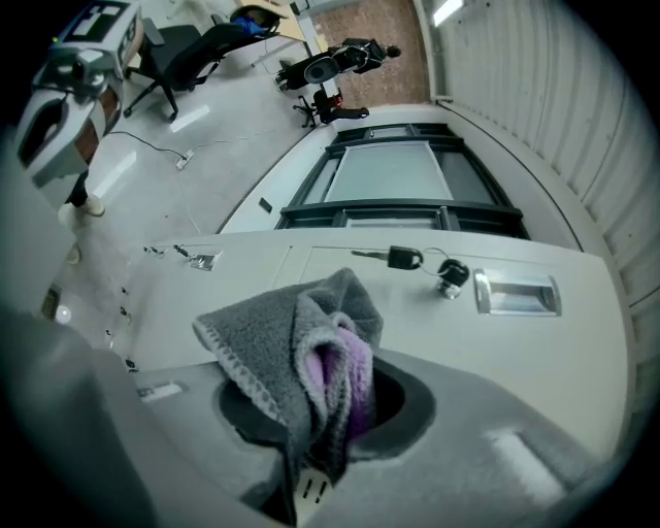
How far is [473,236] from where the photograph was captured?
0.419 feet

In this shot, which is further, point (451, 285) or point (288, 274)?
point (288, 274)

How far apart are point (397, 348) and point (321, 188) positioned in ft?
7.006

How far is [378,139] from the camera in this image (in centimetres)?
202.5

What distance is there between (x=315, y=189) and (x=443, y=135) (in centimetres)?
224.6

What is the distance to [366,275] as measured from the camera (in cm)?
14.3

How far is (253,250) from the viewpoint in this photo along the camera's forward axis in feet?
0.717

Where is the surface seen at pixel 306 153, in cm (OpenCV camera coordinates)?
(-34.9, -158.5, 193.1)

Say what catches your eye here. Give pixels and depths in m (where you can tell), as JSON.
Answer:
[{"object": "cloth", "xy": [309, 352]}, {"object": "keys", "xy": [403, 258], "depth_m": 0.104}, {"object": "recessed handle", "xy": [516, 295]}]

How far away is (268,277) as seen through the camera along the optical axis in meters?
0.180

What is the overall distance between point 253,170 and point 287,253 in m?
1.931

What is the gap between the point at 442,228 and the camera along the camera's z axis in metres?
0.937

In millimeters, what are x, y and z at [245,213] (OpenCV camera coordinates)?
(-738, -435, 1214)

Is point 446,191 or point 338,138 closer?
point 446,191

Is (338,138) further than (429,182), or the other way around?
(338,138)

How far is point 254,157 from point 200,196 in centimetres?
83.6

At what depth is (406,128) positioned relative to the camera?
7.325 feet

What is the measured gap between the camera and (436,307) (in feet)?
0.358
